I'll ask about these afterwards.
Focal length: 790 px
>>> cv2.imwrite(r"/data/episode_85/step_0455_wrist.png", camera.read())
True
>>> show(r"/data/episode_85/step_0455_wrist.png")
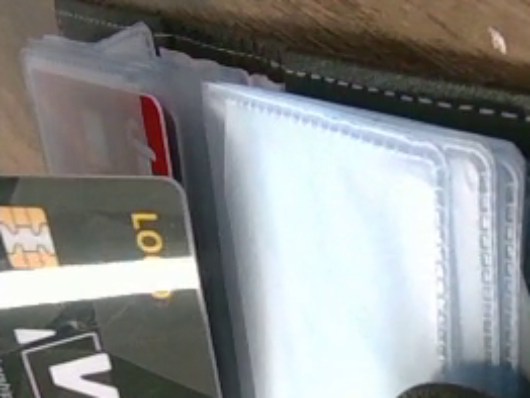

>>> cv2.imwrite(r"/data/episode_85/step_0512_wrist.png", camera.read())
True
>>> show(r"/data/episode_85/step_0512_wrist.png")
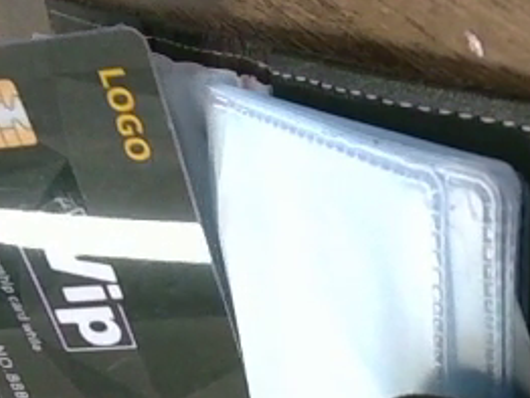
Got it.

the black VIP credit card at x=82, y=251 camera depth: 14.4 centimetres.
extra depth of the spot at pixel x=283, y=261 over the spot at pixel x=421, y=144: 3.0 centimetres.
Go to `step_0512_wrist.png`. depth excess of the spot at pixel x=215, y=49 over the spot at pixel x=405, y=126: 4.0 centimetres.
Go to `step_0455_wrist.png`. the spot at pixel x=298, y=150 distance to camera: 10.8 centimetres.
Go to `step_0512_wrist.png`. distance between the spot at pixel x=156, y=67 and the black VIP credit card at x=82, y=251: 3.4 centimetres.
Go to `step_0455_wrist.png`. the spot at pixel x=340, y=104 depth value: 10.5 centimetres.
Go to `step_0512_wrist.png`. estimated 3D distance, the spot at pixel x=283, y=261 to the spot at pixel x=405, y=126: 3.2 centimetres.
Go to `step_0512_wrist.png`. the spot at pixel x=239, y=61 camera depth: 12.9 centimetres.
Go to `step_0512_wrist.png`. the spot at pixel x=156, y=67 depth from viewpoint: 13.9 centimetres.
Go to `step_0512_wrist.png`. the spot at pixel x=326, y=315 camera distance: 11.0 centimetres.
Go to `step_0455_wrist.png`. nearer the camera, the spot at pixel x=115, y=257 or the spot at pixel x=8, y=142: The spot at pixel x=115, y=257.
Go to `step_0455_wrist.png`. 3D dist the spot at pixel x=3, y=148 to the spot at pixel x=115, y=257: 17.9 centimetres.
